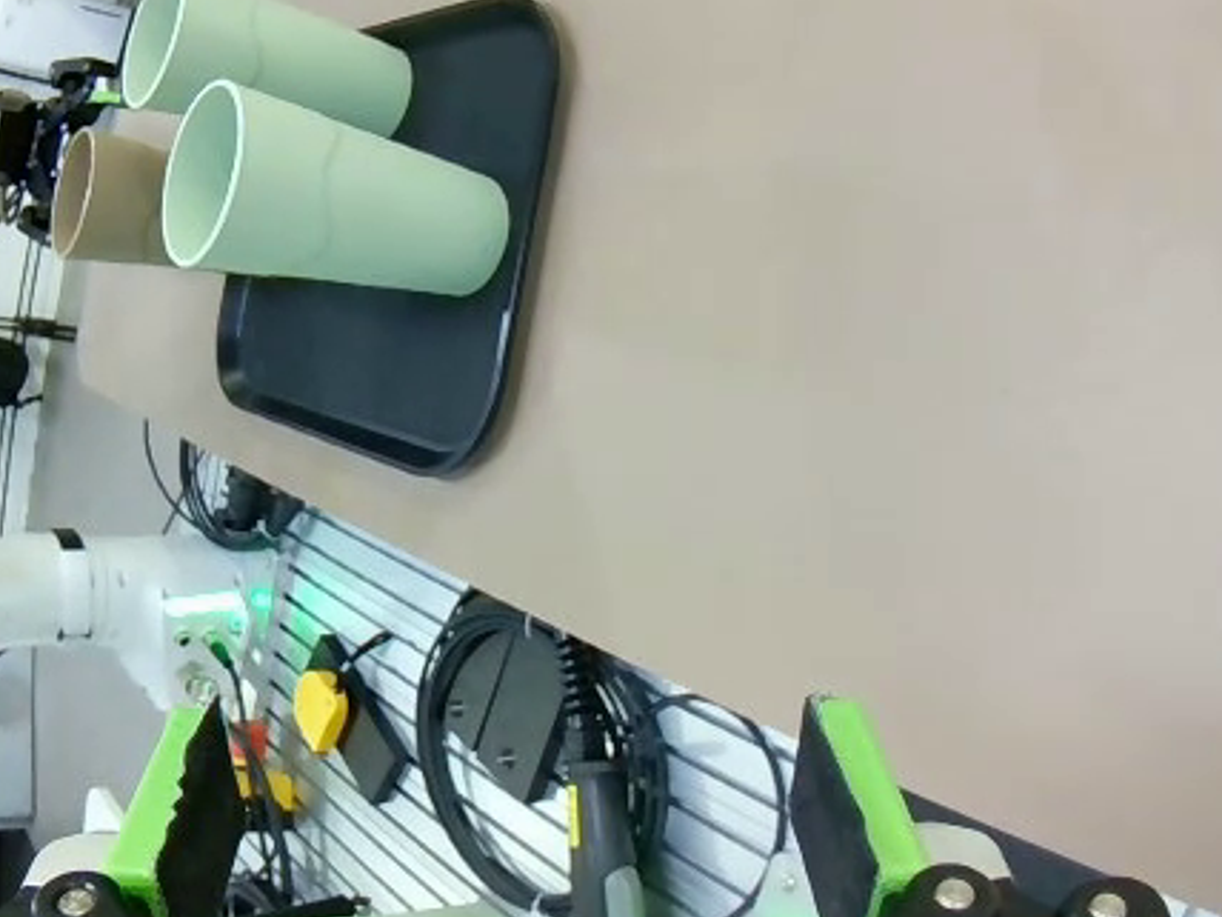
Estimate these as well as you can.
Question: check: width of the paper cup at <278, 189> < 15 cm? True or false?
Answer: true

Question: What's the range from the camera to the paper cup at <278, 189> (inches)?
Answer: 17.0 in

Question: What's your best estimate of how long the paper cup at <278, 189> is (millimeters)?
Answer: 172 mm

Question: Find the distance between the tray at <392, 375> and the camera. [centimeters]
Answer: 59.9 cm

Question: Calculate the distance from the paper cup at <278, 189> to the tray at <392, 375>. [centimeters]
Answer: 18.5 cm

